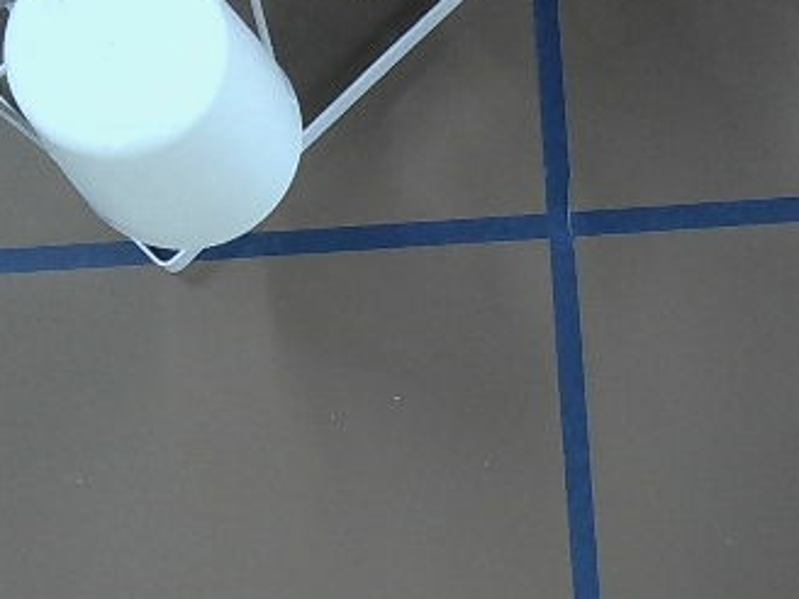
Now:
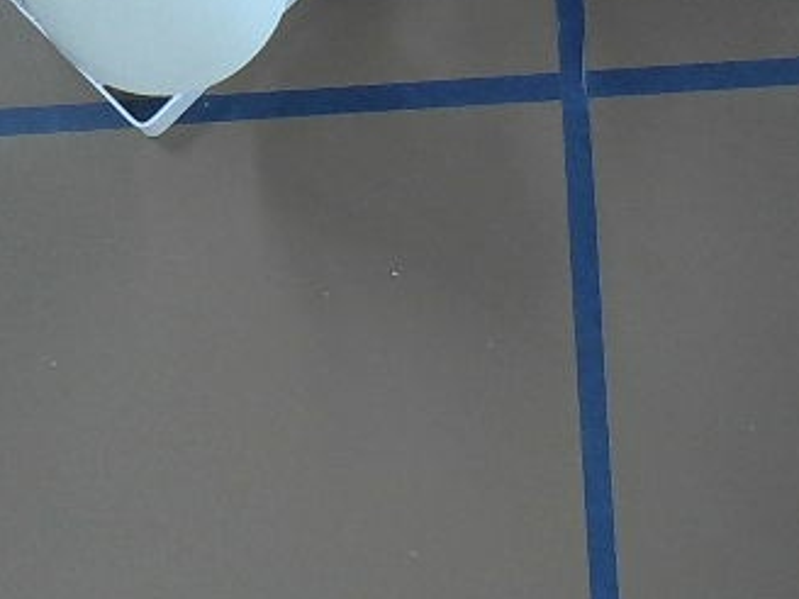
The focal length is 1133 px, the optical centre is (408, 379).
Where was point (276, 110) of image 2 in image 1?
[287, 248]
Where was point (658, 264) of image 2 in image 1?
[640, 389]
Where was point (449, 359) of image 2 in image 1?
[447, 477]
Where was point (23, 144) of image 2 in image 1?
[54, 280]
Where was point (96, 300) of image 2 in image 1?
[119, 423]
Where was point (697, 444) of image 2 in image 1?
[679, 557]
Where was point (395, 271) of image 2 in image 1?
[397, 396]
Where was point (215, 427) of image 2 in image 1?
[229, 541]
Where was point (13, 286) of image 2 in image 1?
[43, 410]
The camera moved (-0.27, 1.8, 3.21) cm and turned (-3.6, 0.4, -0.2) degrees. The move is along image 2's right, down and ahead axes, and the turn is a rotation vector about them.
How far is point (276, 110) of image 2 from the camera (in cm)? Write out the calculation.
Match in image 1: (287, 248)
Lens distortion: small
Without the rotation = (287, 248) rotated by (3.6, -0.4, 0.2) degrees = (278, 175)
Parallax in y = 175 − 110 = 65 px
Pixels from centre = 175 − 379 = -204 px
Depth = (focal length × move down − pixels from centre × move ahead) / parallax = (1133 × 1.8 − (-204) × 3.21) / 65 = (2039.4 − (-654.84)) / 65 = 2694.24 / 65 = 41.4 cm
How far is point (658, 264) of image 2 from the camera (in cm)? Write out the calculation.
Match in image 1: (640, 389)
Lens distortion: small
Without the rotation = (640, 389) rotated by (3.6, -0.4, 0.2) degrees = (632, 319)
Parallax in y = 319 − 264 = 55 px
Pixels from centre = 319 − 379 = -60 px
Depth = (focal length × move down − pixels from centre × move ahead) / parallax = (1133 × 1.8 − (-60) × 3.21) / 55 = (2039.4 − (-192.6)) / 55 = 2232 / 55 = 40.6 cm
